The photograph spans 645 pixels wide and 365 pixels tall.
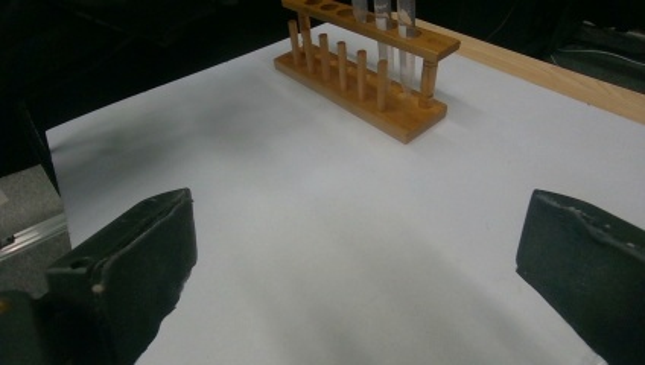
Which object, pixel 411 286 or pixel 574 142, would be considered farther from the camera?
pixel 574 142

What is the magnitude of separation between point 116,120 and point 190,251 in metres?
0.412

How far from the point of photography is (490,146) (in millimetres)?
325

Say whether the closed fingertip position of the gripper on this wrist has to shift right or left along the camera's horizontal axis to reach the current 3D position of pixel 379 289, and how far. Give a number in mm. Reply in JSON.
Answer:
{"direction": "right", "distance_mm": 32}

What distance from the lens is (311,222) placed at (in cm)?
28.1

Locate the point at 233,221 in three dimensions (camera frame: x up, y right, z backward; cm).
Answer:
(-3.4, -7.7, -28.9)

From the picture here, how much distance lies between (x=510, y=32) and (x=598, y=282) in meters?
1.617

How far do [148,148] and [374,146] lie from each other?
0.826 ft

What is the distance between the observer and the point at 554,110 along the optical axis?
1.166ft

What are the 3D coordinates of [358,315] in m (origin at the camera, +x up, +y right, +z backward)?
(-0.090, 0.025, -0.224)

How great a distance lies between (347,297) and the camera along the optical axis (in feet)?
0.765

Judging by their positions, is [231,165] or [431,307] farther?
[231,165]

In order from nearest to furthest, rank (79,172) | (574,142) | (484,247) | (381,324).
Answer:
1. (381,324)
2. (484,247)
3. (574,142)
4. (79,172)

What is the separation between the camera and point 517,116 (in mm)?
354

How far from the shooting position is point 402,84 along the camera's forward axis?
1.183ft

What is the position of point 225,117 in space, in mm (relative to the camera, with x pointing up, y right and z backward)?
(78, -116, -399)

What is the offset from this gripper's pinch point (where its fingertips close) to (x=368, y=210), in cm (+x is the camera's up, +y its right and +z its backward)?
(-1.8, 3.1, -17.2)

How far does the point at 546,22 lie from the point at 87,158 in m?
1.728

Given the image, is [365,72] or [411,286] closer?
[411,286]

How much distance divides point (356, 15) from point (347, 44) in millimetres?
149

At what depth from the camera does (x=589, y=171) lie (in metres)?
0.293

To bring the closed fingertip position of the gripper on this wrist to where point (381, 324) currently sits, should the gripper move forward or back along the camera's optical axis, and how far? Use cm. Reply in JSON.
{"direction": "forward", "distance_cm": 10.6}

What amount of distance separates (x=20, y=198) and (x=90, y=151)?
124.2cm

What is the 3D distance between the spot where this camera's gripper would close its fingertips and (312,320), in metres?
0.142

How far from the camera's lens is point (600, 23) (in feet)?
5.591

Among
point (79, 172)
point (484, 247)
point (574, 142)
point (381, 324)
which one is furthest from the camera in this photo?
point (79, 172)

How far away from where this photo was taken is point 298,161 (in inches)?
13.17
